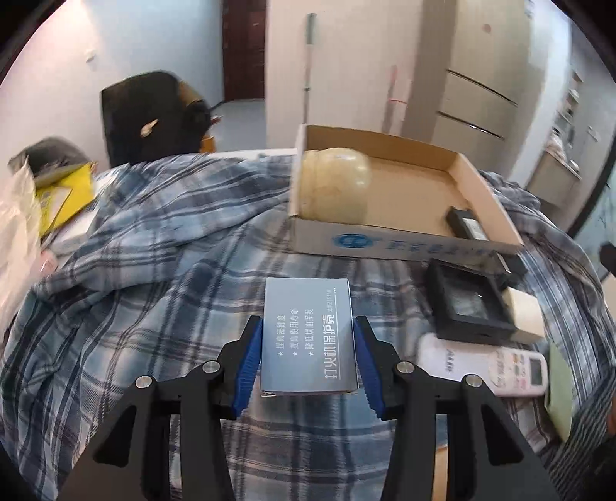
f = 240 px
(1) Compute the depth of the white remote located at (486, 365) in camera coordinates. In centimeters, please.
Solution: 11.5 centimeters
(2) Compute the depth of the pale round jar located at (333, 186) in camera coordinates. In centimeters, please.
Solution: 15.6 centimeters
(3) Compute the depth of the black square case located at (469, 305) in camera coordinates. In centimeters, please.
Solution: 15.7 centimeters
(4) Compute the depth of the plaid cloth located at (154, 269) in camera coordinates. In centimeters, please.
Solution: 14.8 centimeters
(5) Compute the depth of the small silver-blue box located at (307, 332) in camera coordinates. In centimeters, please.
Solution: 11.0 centimeters
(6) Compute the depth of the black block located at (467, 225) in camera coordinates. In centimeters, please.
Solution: 21.0 centimeters
